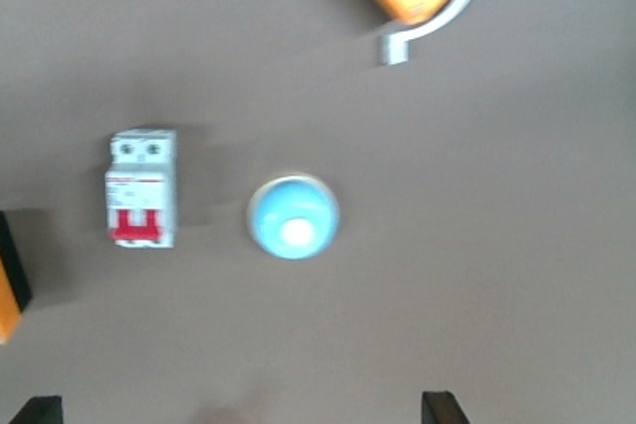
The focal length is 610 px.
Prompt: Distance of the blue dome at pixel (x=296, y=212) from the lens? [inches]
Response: Looks like 16.9 inches.

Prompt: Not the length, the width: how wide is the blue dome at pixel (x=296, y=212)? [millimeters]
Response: I'd say 65 millimeters.

